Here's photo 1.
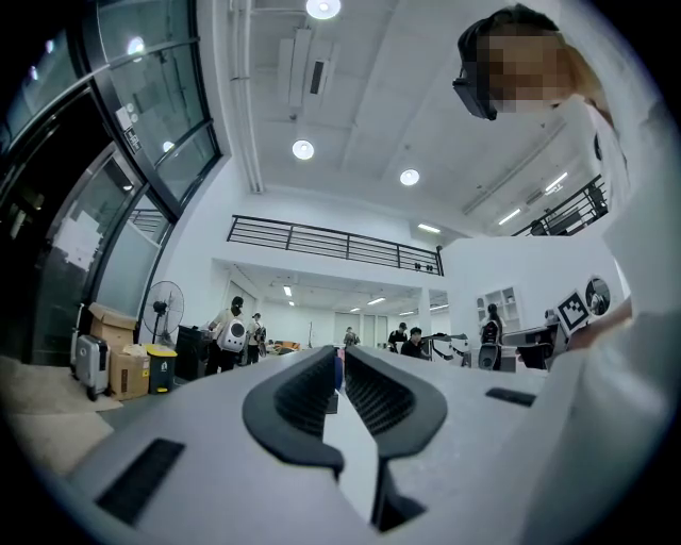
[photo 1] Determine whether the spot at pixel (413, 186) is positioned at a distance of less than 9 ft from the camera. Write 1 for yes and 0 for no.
0
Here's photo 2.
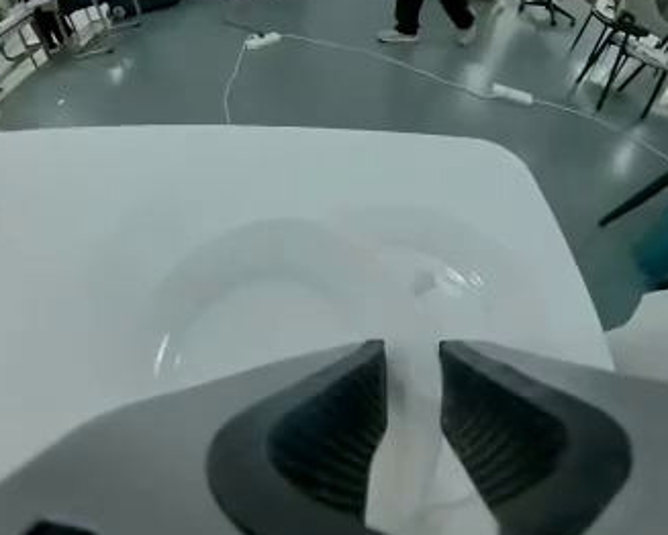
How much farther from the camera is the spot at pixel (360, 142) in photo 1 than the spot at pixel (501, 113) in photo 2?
8 ft
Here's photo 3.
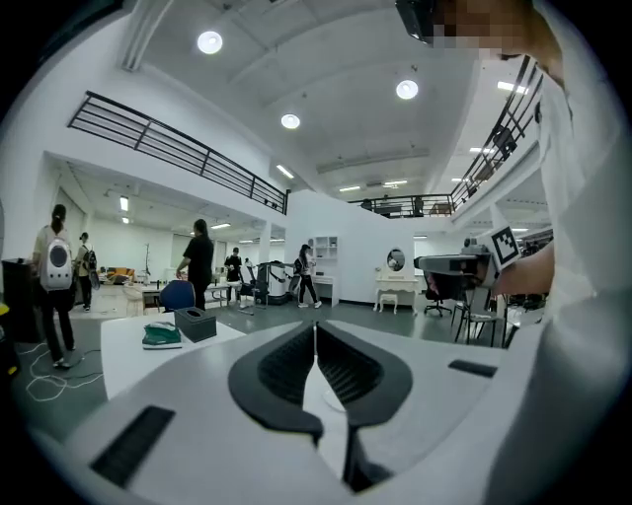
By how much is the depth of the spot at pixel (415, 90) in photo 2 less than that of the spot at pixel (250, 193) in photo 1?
9 ft
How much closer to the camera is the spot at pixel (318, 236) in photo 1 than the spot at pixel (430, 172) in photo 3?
5 ft
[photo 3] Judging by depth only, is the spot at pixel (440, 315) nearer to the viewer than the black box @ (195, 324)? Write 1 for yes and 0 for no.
0
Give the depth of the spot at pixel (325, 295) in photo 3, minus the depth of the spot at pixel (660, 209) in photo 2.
10 ft
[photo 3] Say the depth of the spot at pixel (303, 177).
~20 ft
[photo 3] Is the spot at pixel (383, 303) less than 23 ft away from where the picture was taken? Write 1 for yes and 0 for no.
1
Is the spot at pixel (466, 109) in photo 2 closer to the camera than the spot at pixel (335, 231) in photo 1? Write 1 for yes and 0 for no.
1
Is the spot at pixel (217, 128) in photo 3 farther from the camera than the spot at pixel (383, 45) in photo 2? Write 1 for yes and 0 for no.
1
